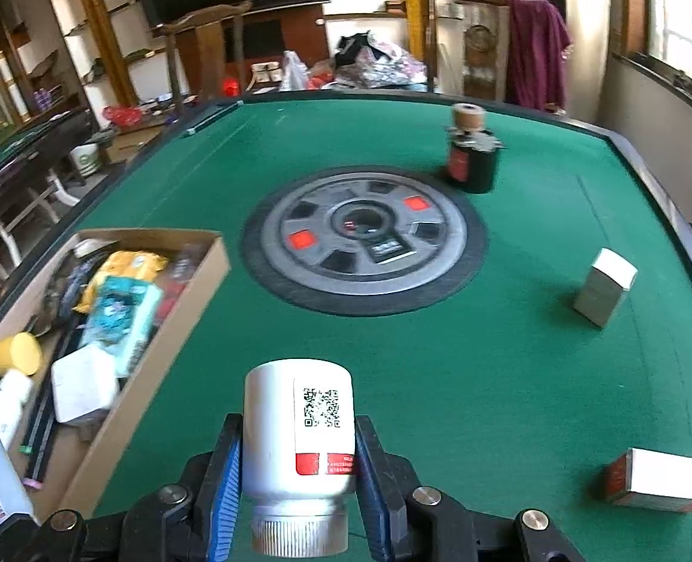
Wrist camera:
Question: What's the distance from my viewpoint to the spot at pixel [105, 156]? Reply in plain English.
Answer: That's 2.34 meters.

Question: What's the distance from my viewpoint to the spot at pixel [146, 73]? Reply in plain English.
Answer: That's 2.21 meters.

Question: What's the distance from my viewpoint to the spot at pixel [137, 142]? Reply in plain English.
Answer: That's 2.18 meters.

